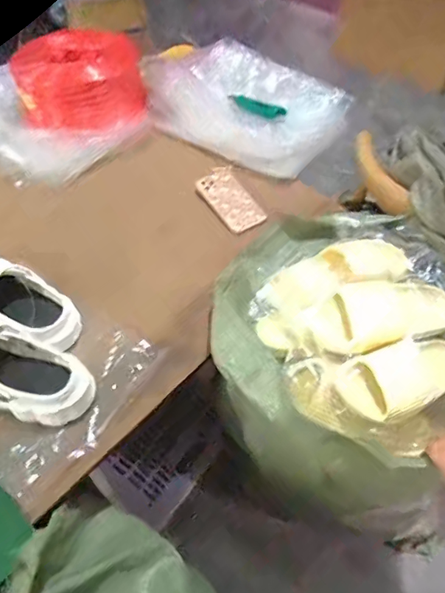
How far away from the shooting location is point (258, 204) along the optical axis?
917mm

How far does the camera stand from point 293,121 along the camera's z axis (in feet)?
3.31

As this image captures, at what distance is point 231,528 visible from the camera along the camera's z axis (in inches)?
46.08

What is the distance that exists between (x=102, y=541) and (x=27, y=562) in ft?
0.67

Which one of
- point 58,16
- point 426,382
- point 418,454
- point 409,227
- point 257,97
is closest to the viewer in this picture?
point 418,454

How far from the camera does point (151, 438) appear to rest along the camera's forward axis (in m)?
1.22

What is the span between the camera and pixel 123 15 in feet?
6.58

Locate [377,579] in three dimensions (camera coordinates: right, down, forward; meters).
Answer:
(0.365, 0.665, 1.095)

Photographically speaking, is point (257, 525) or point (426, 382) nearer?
point (426, 382)

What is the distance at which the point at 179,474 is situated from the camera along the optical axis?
1.21m

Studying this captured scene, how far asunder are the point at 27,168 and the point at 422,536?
3.954 ft

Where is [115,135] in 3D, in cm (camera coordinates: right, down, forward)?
(-23.0, -34.5, 100.2)

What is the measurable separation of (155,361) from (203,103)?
0.56 metres

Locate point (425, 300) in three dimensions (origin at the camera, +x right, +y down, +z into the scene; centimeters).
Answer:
(31.1, 0.6, 71.2)

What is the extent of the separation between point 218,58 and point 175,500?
1095 mm

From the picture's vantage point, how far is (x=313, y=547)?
3.747 ft

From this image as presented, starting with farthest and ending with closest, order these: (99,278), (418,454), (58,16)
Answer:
1. (58,16)
2. (99,278)
3. (418,454)

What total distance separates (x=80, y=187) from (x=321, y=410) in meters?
0.67

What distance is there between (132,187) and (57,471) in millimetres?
576

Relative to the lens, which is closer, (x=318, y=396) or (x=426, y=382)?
(x=318, y=396)

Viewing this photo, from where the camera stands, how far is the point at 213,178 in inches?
36.83

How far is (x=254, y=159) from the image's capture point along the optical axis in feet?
3.09

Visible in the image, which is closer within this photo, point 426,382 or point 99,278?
point 426,382
